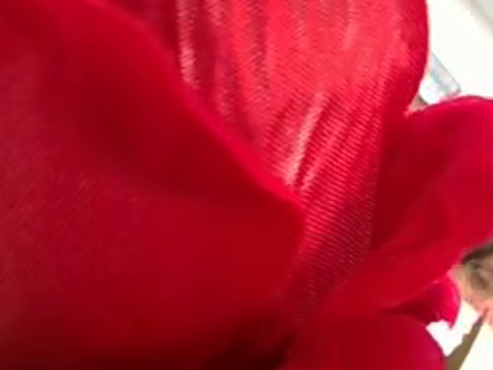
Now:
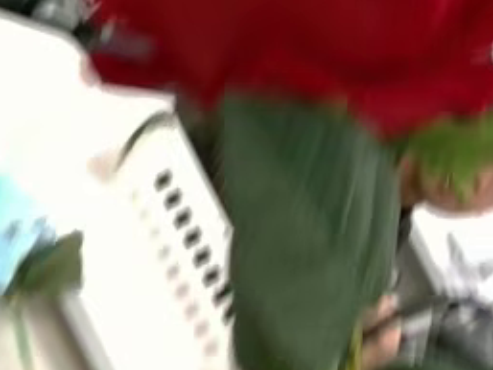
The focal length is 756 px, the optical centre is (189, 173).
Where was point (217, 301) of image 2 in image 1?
out of view
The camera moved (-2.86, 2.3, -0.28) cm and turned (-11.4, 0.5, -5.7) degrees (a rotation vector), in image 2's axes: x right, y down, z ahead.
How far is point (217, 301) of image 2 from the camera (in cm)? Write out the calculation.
Same point in image 1: out of view, so can't triangulate
Depth ≈ 87.6 cm
